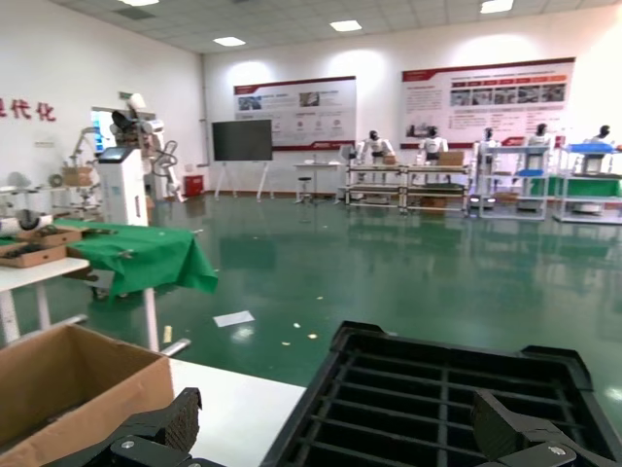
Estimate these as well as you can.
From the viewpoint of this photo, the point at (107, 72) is 6.61 metres away.
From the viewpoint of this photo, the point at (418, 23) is 6.24 metres away.
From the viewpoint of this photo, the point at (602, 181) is 5.25 metres away.
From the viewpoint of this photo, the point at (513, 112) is 6.02 metres away.
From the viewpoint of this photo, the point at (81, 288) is 3.33 metres away.
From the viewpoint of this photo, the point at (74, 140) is 6.26 metres away.
